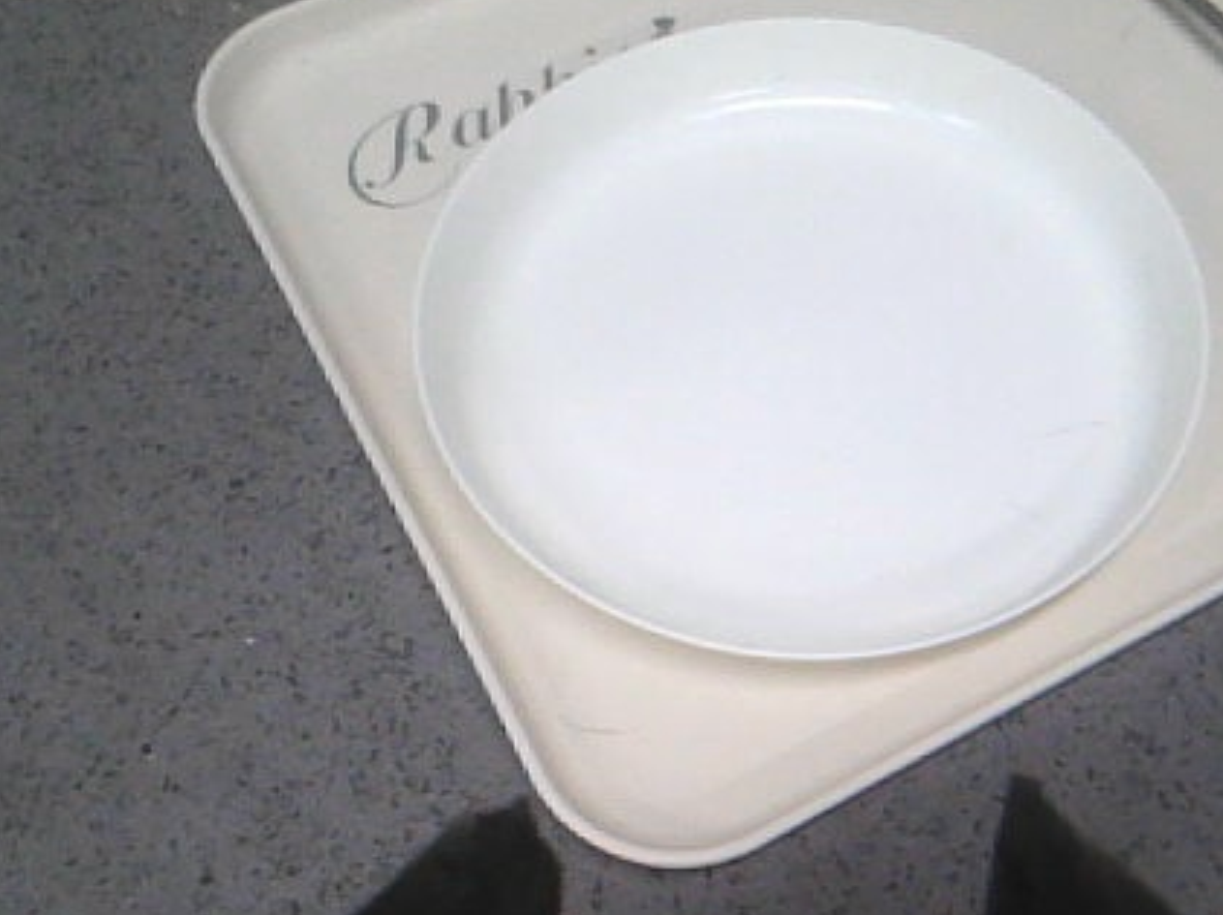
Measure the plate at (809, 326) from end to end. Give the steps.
Real size ~ 18.4 cm
Edges: (416, 339), (1204, 339)
Size in pixels = 1204 - 416 = 788 px
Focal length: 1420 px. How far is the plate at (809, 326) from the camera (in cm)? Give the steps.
Depth = focal length * real size / size in pixels = 1420 * 18.4 / 788 = 33.2 cm
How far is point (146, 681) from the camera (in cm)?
31.3
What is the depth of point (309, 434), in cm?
34.2
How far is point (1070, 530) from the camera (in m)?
0.32
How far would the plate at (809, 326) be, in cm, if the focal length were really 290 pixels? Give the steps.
Depth = focal length * real size / size in pixels = 290 * 18.4 / 788 = 6.8 cm
